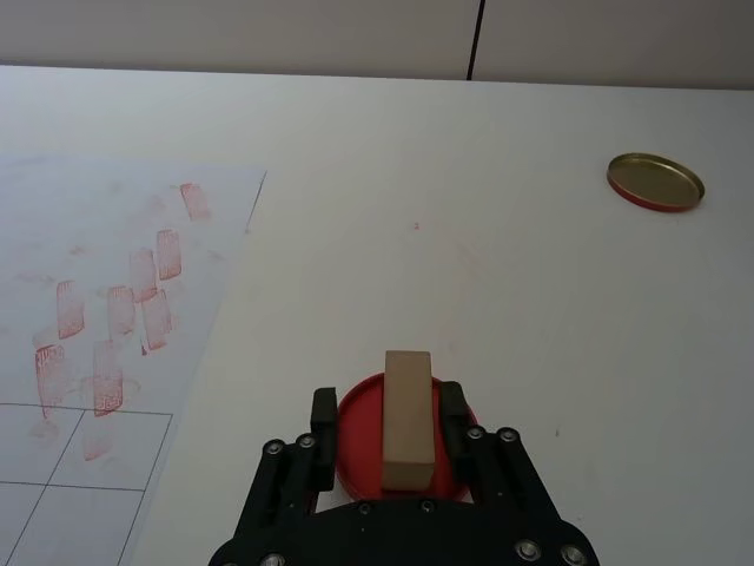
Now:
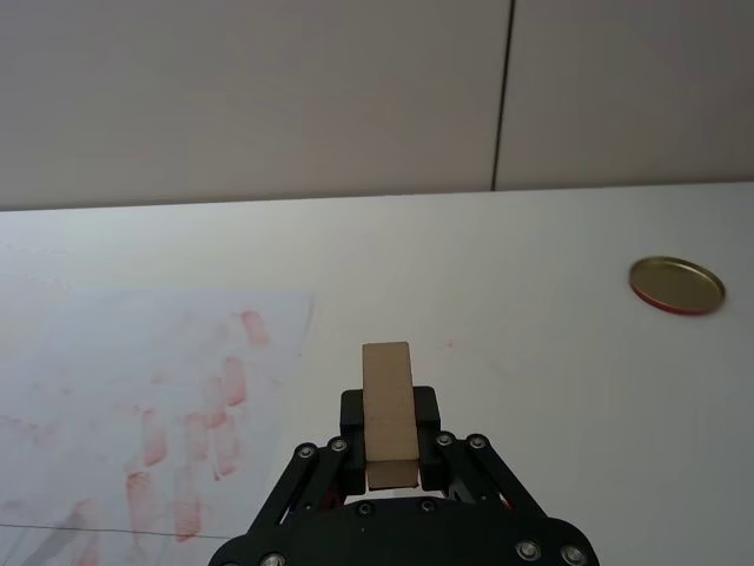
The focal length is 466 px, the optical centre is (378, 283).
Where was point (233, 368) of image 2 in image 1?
[168, 241]
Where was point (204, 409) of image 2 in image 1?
[131, 282]
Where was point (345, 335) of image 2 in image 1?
[299, 213]
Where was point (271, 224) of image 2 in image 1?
[218, 97]
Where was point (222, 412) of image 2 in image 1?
[152, 285]
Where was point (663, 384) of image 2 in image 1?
[636, 275]
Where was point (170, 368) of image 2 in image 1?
[92, 238]
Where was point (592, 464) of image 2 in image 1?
[559, 347]
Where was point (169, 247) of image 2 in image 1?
[95, 112]
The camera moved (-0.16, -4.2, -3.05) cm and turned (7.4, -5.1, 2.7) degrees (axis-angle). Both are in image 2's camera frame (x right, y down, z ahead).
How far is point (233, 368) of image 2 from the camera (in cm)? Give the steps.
Match in image 1: (168, 241)
Lens distortion: small
Without the rotation = (168, 241) rotated by (-7.4, 5.1, -2.7) degrees = (216, 310)
Disparity in y = 310 − 368 = -58 px
Pixels from centre = 310 − 283 = 27 px
Depth = (focal length × move down − pixels from centre × move ahead) / disparity = (466 × (-4.2) − 27 × (-3.05)) / (-58) = (-1957.2 − (-82.35)) / (-58) = -1874.85 / (-58) = 32.3 cm
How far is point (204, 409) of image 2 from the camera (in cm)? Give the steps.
Match in image 1: (131, 282)
Lens distortion: small
Without the rotation = (131, 282) rotated by (-7.4, 5.1, -2.7) degrees = (181, 352)
Disparity in y = 352 − 409 = -57 px
Pixels from centre = 352 − 283 = 69 px
Depth = (focal length × move down − pixels from centre × move ahead) / disparity = (466 × (-4.2) − 69 × (-3.05)) / (-57) = (-1957.2 − (-210.45)) / (-57) = -1746.75 / (-57) = 30.6 cm
